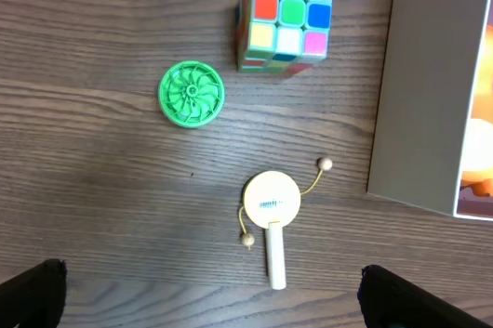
Q1. I need to point straight at the green round toy. How much left/right, how much up/down (mm)?
A1. Left 17 millimetres; up 27 millimetres

Q2. How far must the arm move sideways so the gripper is aligned with the colour cube at (284, 26) (mm)?
A2. Right 47 millimetres

Q3. Give me the side offset to the white handle, measured from the fingertips. Measure in mm.
A3. Right 54 millimetres

Q4. In the wrist camera, up or down from the end effector centerline, how far is the colour cube at (284, 26) (mm)?
A4. Up 69 millimetres

